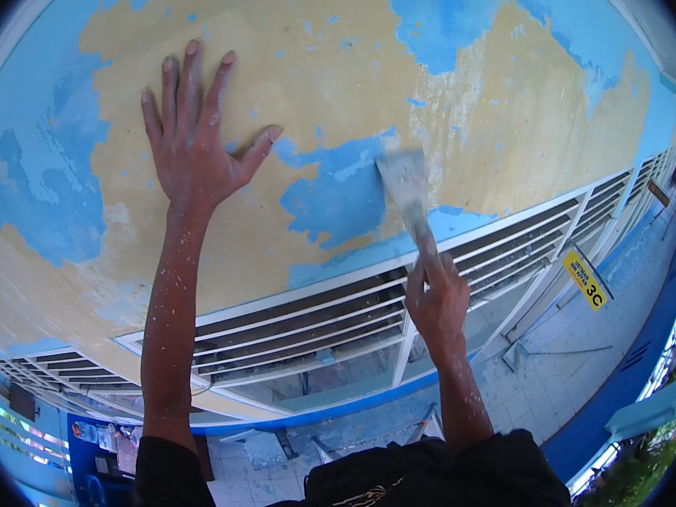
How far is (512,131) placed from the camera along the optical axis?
32.9 cm

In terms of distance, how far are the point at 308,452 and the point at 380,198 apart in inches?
129.86

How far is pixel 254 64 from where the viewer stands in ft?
0.640

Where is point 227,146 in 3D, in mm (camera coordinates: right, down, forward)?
(-121, -117, 249)

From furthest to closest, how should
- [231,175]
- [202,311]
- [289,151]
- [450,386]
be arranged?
1. [202,311]
2. [450,386]
3. [289,151]
4. [231,175]

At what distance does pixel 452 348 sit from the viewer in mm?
311

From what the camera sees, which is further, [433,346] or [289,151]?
[433,346]

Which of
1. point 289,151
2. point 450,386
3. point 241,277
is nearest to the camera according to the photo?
point 289,151

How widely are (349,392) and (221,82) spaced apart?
74.44 inches

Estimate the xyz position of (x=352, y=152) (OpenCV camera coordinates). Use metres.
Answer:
(0.018, -0.123, 0.302)

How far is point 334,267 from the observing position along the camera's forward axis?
1.493 feet

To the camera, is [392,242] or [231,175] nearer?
[231,175]

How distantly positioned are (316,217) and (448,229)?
25.9cm

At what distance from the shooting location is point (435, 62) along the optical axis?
231mm

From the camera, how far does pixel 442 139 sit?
317 millimetres

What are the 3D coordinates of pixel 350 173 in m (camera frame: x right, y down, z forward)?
(0.016, -0.103, 0.323)

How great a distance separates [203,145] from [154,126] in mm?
68

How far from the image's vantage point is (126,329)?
43.3 cm

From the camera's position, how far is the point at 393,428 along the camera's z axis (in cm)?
250.8

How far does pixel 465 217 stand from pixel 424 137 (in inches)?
8.60

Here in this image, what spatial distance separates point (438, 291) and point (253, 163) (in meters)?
0.256

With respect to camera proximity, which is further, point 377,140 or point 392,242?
point 392,242

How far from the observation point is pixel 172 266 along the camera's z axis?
0.803ft
